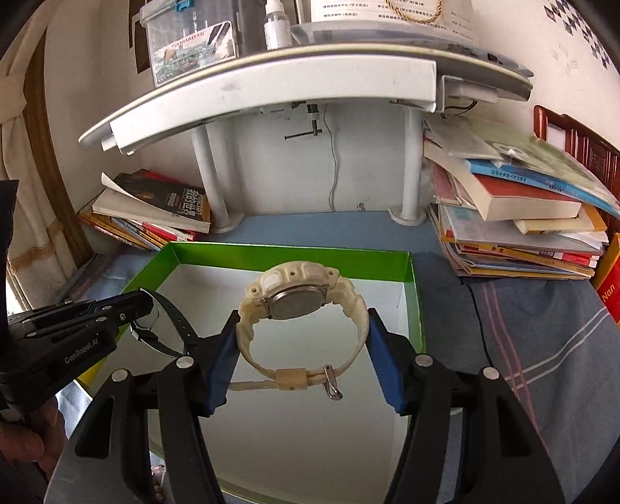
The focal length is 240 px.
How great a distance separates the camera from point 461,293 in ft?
0.781

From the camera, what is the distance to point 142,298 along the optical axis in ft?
0.512

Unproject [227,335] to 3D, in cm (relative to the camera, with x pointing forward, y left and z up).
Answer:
(9.2, 3.4, -3.4)

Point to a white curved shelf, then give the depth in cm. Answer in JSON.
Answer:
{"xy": [270, 87], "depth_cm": 11.8}

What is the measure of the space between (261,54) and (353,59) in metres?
0.057

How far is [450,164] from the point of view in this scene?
236mm

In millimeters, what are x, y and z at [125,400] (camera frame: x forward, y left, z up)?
(46, 55, -44)

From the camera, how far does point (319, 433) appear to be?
0.487 ft

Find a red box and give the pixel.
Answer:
(613, 284)

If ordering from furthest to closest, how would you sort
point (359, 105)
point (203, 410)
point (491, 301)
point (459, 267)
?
point (359, 105)
point (459, 267)
point (491, 301)
point (203, 410)

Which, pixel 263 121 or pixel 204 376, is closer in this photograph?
pixel 204 376

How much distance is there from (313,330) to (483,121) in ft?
1.271

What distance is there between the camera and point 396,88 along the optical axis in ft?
0.359

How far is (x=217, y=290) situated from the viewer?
0.864 ft

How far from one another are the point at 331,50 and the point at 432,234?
0.312m

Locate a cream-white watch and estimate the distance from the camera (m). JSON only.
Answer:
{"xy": [305, 307], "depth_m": 0.124}

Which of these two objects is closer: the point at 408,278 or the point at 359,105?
the point at 408,278

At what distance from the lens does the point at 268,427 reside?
0.509 ft

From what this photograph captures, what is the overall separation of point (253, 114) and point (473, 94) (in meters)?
0.364

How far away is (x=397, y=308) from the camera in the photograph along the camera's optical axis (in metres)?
0.220
